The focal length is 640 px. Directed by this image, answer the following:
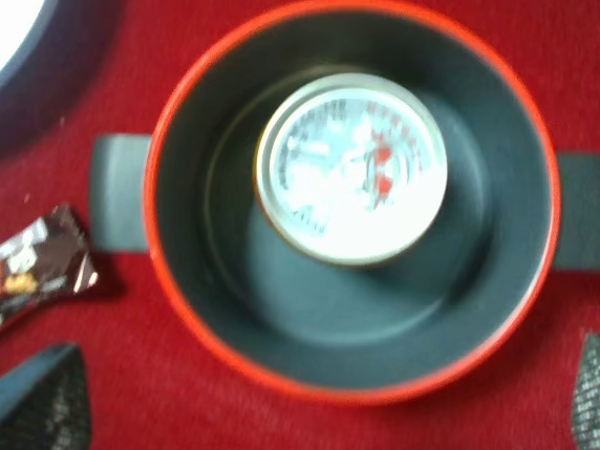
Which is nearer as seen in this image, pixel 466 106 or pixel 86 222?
pixel 466 106

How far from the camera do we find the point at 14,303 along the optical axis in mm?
284

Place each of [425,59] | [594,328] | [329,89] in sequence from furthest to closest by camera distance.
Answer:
1. [594,328]
2. [425,59]
3. [329,89]

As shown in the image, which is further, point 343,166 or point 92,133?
point 92,133

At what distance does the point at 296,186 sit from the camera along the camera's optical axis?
204 millimetres

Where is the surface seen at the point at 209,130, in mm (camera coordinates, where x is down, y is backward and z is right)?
(-41, -276, -39)

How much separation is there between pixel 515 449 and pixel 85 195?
0.23 meters

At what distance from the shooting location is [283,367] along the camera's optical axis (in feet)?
0.79

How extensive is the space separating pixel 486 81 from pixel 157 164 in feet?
0.40

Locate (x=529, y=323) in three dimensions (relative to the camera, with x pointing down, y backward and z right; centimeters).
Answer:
(4.5, -29.1, 10.4)

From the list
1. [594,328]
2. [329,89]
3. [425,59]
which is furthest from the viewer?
[594,328]

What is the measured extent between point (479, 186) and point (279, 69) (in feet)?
0.34

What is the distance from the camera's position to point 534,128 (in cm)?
22.3

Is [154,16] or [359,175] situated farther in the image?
[154,16]

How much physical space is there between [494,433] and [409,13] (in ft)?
0.62

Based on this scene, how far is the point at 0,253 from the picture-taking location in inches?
10.99

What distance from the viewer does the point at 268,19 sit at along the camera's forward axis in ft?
0.73

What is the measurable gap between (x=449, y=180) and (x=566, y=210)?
6.8cm

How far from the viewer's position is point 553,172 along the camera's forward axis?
22.0 cm

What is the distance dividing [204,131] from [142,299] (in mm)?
85

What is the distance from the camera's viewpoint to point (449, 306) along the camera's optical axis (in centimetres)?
28.1

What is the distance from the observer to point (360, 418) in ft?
0.97

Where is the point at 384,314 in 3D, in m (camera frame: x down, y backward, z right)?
(0.041, -0.290, 0.038)
